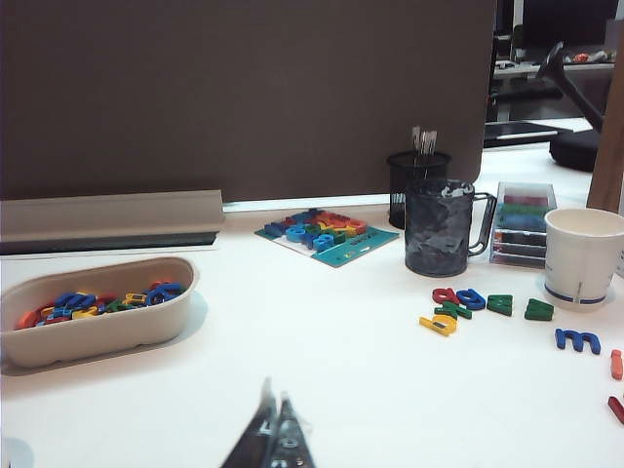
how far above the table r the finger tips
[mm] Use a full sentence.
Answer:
The tool tip's height over the table is 178 millimetres.
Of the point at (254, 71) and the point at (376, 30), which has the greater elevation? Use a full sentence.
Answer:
The one that's higher is the point at (376, 30).
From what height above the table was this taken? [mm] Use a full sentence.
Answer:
The camera is 249 millimetres above the table.
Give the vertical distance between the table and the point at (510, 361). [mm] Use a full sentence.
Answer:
Measured up from the table, the point at (510, 361) is at 0 millimetres.
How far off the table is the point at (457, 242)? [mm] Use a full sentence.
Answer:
The point at (457, 242) is 40 millimetres above the table.
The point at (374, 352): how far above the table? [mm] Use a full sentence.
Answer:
The point at (374, 352) is 0 millimetres above the table.
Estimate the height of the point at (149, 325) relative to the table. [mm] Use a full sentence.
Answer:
The point at (149, 325) is 28 millimetres above the table.
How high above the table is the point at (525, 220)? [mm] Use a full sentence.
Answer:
The point at (525, 220) is 36 millimetres above the table.
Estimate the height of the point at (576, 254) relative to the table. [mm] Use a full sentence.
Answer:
Relative to the table, the height of the point at (576, 254) is 60 millimetres.
